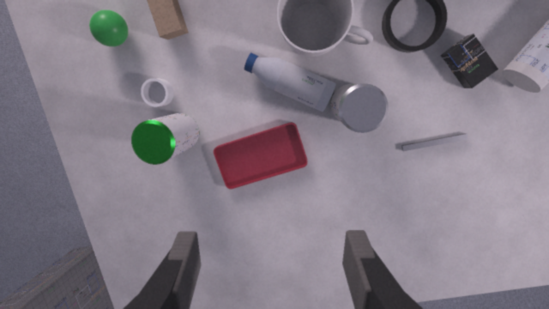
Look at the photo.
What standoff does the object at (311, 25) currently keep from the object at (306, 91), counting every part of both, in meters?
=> 0.018
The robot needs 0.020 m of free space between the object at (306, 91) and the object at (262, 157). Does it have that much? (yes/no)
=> yes
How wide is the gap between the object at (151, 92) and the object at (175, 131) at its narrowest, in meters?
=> 0.020
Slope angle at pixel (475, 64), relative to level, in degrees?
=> 0
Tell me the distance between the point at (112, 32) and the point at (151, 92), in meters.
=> 0.110
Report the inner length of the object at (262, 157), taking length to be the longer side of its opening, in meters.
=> 0.151
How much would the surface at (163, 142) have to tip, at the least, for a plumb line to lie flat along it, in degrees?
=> 90
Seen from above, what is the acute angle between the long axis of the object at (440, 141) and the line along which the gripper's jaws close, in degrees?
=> 12
